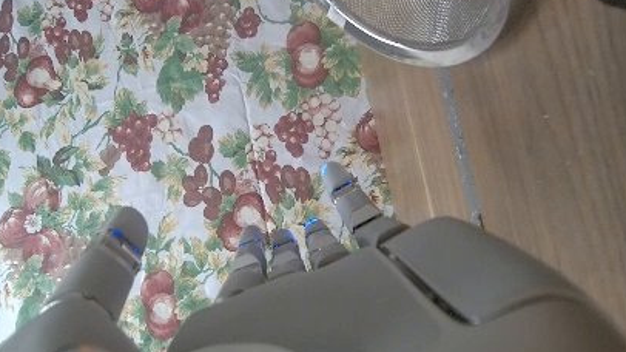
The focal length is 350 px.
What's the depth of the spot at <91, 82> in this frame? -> 0.532 meters
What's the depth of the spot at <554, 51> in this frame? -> 0.165 meters
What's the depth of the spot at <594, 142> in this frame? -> 0.155 meters
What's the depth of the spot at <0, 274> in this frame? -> 0.497 meters
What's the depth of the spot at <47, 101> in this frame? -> 0.528 meters
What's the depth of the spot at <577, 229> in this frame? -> 0.174 meters
